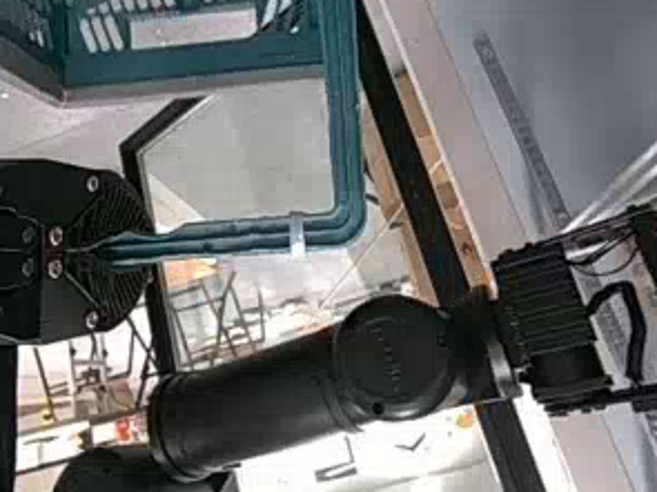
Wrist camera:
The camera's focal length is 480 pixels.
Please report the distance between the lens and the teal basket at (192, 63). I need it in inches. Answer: 15.6
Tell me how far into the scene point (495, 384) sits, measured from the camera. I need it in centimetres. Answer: 31.1
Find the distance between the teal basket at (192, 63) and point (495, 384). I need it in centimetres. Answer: 33.6
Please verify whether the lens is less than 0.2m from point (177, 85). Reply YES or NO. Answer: NO
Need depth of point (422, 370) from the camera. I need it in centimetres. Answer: 29.1
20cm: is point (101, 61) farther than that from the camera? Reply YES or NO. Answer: YES
